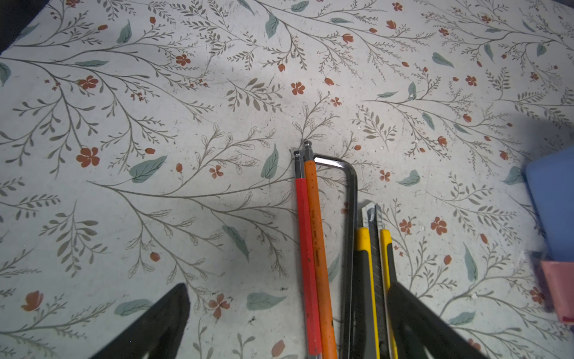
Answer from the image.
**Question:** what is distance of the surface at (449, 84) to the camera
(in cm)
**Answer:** 26.0 centimeters.

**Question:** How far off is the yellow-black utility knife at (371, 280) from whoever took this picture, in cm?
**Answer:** 16.4 centimeters.

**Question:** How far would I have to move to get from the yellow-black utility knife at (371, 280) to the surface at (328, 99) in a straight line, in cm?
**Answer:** 17.5 centimeters.

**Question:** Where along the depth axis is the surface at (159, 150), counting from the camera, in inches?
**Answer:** 7.4 inches.

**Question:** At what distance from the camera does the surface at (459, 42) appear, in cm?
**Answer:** 28.7 centimeters.

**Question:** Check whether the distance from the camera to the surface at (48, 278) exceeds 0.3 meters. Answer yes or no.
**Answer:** No.

